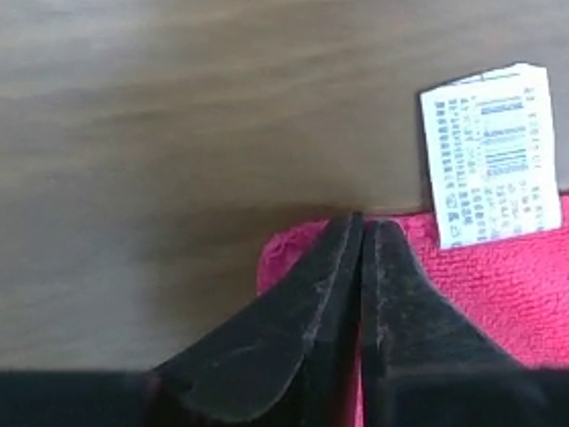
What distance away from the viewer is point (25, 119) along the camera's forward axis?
142 millimetres

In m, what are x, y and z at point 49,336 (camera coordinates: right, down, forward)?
(-0.043, 0.022, 0.156)

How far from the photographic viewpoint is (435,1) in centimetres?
13.9

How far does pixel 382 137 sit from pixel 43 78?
0.196 ft

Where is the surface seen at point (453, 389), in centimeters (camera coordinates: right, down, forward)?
(0.7, 0.7, 3.4)

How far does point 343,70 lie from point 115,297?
2.34 inches

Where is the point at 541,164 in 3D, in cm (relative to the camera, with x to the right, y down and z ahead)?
(5.0, -0.9, 15.0)

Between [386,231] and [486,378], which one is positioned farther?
[386,231]

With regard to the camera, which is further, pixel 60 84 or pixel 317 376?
pixel 60 84

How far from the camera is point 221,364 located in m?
0.084

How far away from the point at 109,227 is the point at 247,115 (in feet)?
0.106

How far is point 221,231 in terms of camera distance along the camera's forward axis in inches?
5.97

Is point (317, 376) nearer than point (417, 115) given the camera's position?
Yes

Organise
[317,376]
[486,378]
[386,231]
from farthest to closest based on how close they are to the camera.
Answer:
1. [386,231]
2. [317,376]
3. [486,378]

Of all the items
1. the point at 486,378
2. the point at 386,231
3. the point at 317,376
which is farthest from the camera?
the point at 386,231

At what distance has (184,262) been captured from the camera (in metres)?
0.153

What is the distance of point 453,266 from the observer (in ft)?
0.514

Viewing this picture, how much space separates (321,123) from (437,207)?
28 millimetres

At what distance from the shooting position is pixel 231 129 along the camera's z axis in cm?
14.5

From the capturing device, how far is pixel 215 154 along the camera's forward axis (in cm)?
14.7

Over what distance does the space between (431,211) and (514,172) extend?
1.8cm

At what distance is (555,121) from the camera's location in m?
0.149
